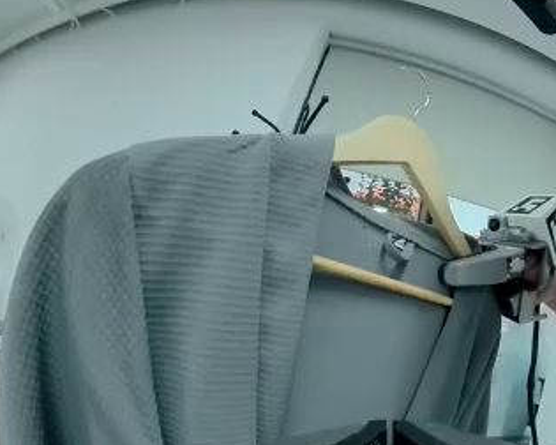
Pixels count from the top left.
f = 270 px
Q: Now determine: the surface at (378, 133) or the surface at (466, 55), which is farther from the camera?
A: the surface at (466, 55)
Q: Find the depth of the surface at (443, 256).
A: around 230 mm
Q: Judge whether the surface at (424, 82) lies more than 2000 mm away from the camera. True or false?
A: false
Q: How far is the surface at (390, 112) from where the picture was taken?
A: around 1236 mm
